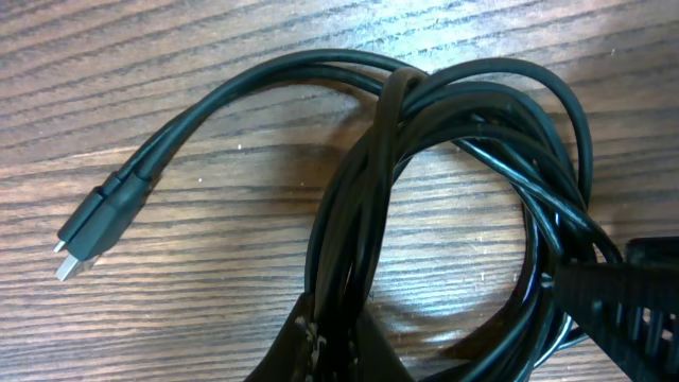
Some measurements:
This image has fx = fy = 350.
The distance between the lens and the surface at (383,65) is 118 mm.
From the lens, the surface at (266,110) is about 123 mm away.
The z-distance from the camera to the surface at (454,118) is 104 mm.
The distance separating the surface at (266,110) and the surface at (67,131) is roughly 74 mm.
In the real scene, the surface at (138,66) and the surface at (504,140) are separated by 127 mm, point to point.
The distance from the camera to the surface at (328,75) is 119 mm.
